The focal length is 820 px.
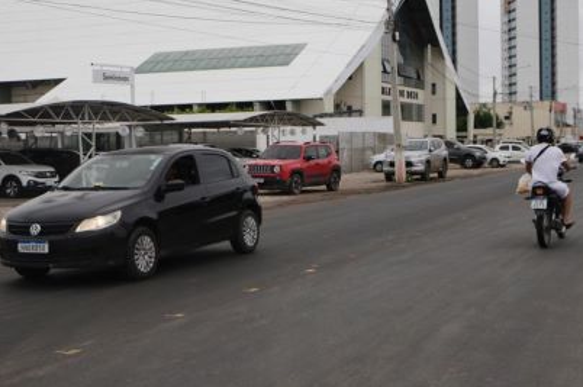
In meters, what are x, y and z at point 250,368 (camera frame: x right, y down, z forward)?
(-0.28, 1.19, 5.56)

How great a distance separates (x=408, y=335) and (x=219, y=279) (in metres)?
3.55

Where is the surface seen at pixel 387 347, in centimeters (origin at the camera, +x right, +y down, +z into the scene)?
(72, 114, 604)

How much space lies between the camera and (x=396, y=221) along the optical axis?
52.6 feet

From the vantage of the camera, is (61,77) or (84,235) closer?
(84,235)

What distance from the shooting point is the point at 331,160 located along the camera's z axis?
2892 cm

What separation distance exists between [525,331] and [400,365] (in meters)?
1.45

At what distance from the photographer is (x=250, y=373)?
546 cm

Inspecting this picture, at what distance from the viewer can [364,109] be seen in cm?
6551

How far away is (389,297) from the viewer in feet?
26.1

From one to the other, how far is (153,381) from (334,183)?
77.8 feet

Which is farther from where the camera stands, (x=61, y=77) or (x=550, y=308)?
(x=61, y=77)

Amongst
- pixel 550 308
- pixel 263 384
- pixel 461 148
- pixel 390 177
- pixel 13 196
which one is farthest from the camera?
pixel 461 148

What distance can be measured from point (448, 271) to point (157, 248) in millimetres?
3431

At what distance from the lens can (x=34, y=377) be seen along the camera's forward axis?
218 inches

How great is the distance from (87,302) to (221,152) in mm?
3909

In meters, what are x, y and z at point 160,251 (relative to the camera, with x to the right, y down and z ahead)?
(-1.55, 0.69, 9.81)

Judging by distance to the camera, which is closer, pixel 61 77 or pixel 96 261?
pixel 96 261

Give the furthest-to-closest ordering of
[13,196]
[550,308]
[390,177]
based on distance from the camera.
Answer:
[390,177], [13,196], [550,308]

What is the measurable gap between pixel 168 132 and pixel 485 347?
134ft

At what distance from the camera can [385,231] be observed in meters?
14.2

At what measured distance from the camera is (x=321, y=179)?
28248 mm

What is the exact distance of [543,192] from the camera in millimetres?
11251
